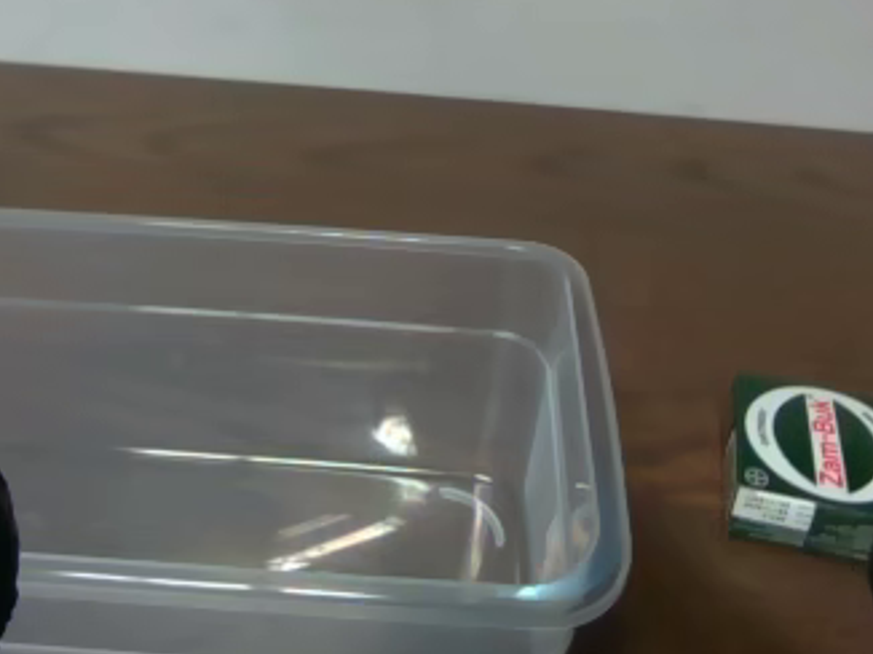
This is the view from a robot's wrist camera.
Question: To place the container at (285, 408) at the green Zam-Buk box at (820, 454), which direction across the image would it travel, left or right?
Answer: Right.

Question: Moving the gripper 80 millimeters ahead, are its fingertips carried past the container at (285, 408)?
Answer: No.

